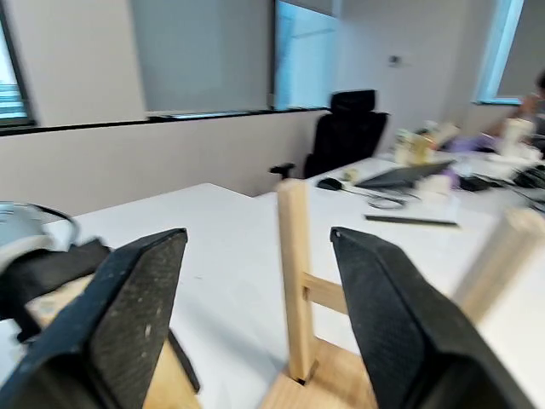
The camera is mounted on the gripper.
camera to the surface at <397, 267> longer than camera to the surface at <282, 377>? True or false? False.
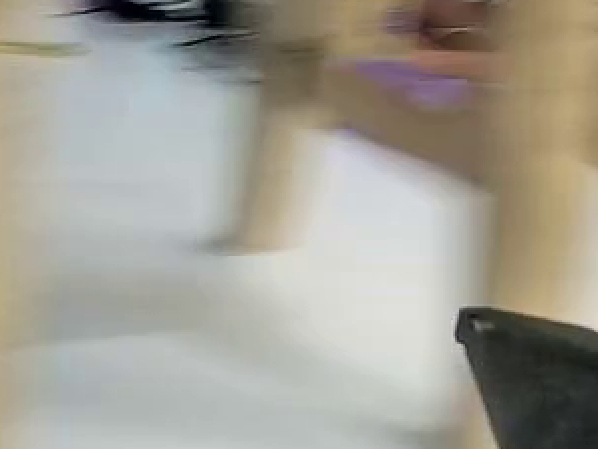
camera to the surface at <527, 241> longer than camera to the surface at <593, 396>? True or false? True.
